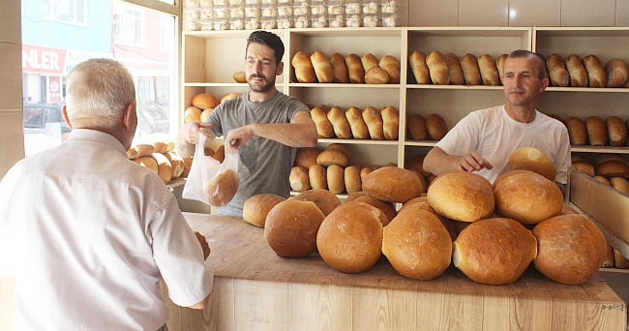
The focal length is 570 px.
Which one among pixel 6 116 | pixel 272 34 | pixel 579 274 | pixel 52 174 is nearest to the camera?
pixel 52 174

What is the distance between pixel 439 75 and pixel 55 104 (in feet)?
7.46

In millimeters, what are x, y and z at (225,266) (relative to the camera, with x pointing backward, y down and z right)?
(-1443, 258, -226)

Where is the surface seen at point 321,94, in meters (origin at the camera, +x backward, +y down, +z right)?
(-4.15, -0.52, 0.05)

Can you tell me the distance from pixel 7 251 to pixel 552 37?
355 cm

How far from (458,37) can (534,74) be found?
1500mm

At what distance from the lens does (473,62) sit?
3680 mm

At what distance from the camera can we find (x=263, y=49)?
2.53 metres

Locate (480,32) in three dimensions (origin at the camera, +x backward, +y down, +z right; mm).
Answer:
(-3680, -864, 1078)

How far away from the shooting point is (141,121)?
157 inches

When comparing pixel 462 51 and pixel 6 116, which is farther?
pixel 462 51

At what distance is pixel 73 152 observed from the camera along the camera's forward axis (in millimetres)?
1104

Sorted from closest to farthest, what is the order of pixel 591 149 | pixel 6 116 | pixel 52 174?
pixel 52 174 → pixel 6 116 → pixel 591 149

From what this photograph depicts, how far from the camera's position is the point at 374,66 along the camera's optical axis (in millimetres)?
3814

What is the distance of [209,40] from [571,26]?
101 inches

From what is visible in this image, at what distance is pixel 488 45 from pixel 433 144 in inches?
32.6

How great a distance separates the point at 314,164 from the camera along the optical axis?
3.95 metres

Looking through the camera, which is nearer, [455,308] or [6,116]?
[455,308]

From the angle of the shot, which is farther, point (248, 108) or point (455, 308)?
point (248, 108)

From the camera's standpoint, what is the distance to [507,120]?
2549 mm

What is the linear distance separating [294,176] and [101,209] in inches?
111

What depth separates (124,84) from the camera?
1.14 metres

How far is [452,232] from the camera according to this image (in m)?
1.40
